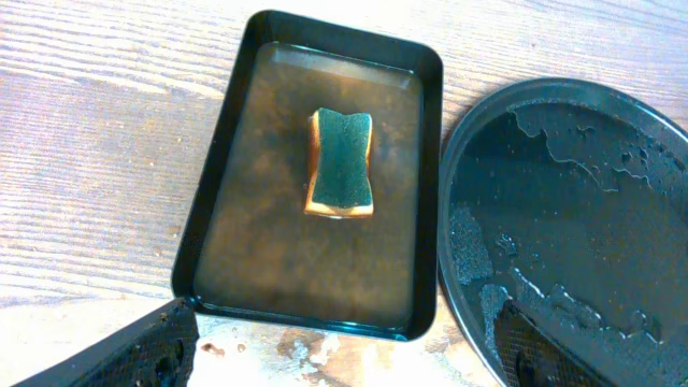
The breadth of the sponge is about 52 millimeters.
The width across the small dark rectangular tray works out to 187 millimeters.
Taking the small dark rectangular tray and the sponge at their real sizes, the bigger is the small dark rectangular tray.
